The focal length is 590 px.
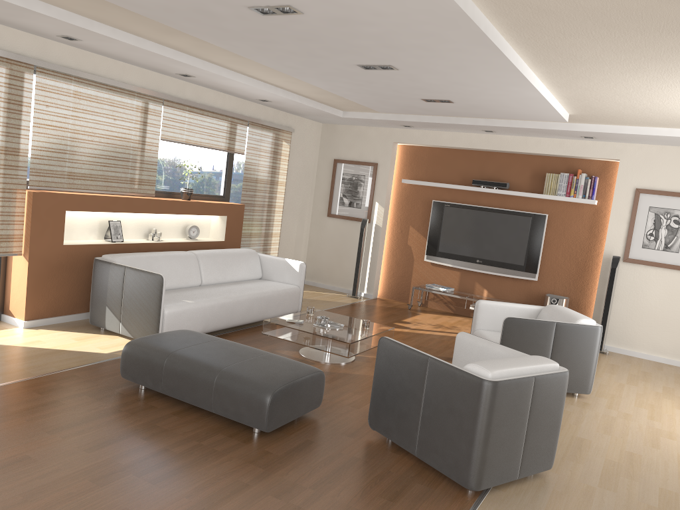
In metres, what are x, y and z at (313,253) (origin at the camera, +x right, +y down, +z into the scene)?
(-0.42, -0.03, 9.22)

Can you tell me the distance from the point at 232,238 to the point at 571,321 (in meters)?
4.18

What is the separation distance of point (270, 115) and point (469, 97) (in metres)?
3.36

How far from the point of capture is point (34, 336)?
4986 mm

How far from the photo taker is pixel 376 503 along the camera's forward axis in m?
2.99

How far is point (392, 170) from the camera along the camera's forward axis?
339 inches

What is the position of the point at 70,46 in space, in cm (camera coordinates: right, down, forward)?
(-240, -186, 524)

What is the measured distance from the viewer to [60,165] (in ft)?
17.5

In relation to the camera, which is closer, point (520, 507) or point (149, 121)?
point (520, 507)

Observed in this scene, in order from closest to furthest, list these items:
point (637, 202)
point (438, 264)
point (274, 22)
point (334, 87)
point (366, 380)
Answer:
point (274, 22) → point (366, 380) → point (334, 87) → point (637, 202) → point (438, 264)

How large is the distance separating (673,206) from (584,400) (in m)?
3.03

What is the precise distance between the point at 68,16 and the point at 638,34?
3839 mm

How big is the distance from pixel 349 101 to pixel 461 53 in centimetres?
330

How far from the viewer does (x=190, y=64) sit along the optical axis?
545 cm

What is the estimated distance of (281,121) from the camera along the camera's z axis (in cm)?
815

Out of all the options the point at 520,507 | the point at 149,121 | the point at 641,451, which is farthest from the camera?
the point at 149,121

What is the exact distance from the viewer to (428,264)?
8.57m

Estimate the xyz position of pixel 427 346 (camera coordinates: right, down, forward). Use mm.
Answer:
(937, 979, 6317)

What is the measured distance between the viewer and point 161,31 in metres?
4.60

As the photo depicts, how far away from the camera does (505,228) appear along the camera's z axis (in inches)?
312

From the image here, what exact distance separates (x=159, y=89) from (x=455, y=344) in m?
4.14

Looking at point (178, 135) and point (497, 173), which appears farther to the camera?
point (497, 173)

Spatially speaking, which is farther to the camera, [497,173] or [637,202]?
[497,173]
